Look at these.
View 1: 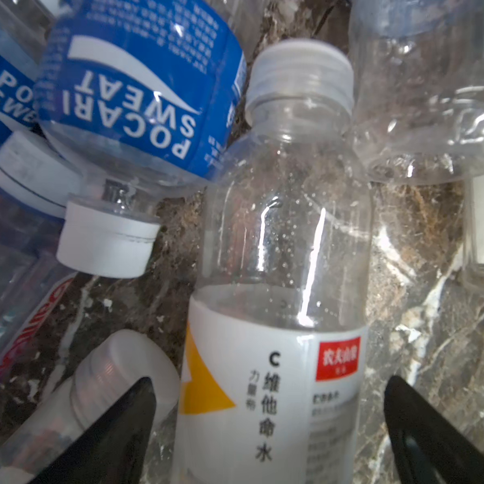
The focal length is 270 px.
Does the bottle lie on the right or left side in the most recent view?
left

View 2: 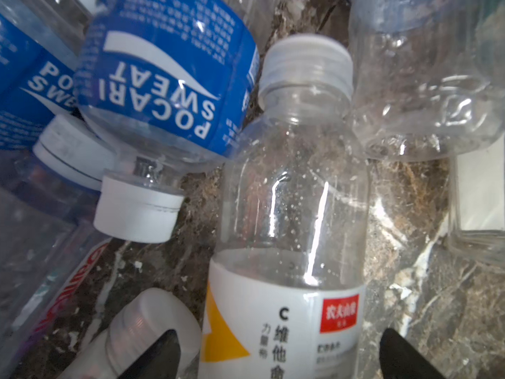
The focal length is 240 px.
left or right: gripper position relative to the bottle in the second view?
right

